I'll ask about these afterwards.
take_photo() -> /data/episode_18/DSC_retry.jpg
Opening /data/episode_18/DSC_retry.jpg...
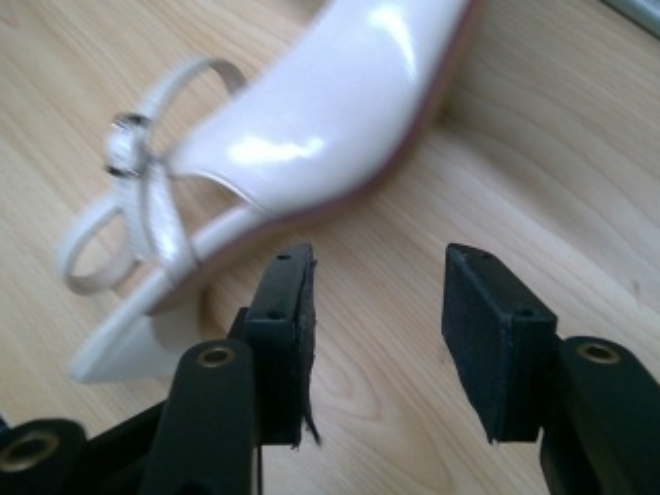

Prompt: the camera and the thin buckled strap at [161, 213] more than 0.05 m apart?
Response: yes

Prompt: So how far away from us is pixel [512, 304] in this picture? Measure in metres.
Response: 0.075 m

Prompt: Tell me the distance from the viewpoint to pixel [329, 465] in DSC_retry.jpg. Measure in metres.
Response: 0.172 m

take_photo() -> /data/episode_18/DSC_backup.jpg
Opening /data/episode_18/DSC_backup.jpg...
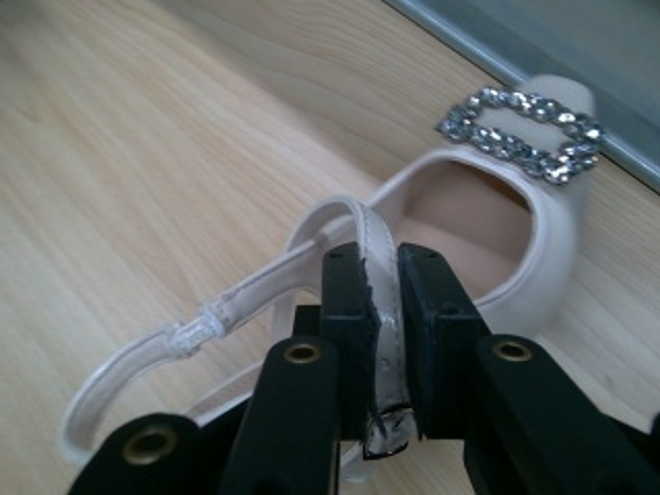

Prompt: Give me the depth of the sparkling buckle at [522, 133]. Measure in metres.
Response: 0.167 m

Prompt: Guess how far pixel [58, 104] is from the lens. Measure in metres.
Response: 0.251 m

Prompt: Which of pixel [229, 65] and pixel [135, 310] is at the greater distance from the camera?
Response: pixel [229, 65]

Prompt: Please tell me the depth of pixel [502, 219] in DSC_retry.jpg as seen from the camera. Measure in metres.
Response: 0.177 m

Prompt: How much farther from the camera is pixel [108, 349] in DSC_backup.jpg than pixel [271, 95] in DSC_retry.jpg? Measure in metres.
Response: 0.083 m

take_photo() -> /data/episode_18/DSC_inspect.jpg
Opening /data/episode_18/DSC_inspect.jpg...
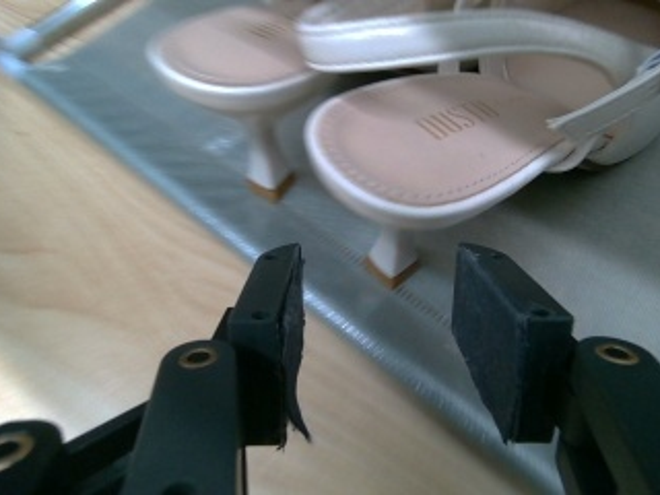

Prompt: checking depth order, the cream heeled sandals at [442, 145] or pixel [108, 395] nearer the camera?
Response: the cream heeled sandals at [442, 145]

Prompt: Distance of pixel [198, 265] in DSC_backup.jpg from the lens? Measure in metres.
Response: 0.215 m

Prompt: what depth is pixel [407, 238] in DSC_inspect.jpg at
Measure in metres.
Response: 0.161 m

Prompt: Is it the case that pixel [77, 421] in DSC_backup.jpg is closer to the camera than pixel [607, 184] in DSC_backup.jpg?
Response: yes

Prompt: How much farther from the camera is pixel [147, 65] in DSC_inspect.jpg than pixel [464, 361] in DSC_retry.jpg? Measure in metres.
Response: 0.151 m

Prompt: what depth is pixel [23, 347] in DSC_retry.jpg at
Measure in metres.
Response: 0.202 m

